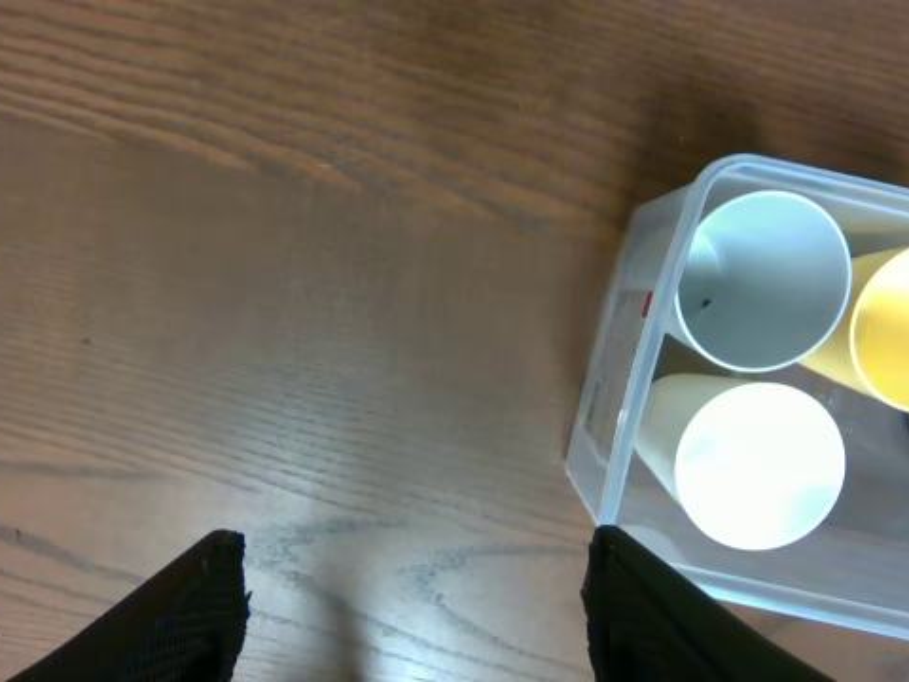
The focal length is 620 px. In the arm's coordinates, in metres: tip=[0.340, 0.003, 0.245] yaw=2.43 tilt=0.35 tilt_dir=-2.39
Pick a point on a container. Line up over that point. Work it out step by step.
Container: at (879, 574)
Where the gripper would land: (382, 354)
Error right in the picture ~ 0.308 m
Error up in the picture ~ -0.137 m
Picture right, in the arm's axes = (cos(yaw), sin(yaw)) = (cos(2.43), sin(2.43)) = (-0.757, 0.653)
Picture up, in the arm's axes = (-sin(yaw), cos(yaw)) = (-0.653, -0.757)
Move = error right * picture right + error up * picture up = 0.308 * (-0.757, 0.653) + (-0.137) * (-0.653, -0.757) = (-0.144, 0.305) m
New position = tip + move = (0.340, 0.003) + (-0.144, 0.305) = (0.196, 0.308) m
Distance to move = sqrt((-0.144)**2 + 0.305**2) = 0.337 m
Lined up before the move (within 0.02 m)? 0.337 >= 0.02, so no
